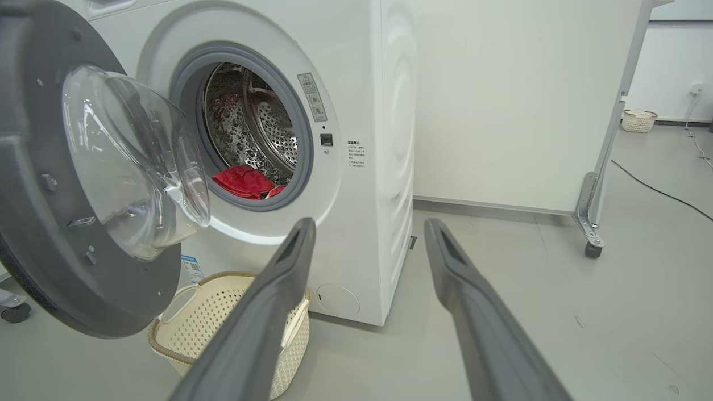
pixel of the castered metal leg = (588, 223)
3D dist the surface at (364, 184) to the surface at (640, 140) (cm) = 256.0
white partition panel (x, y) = (506, 99)
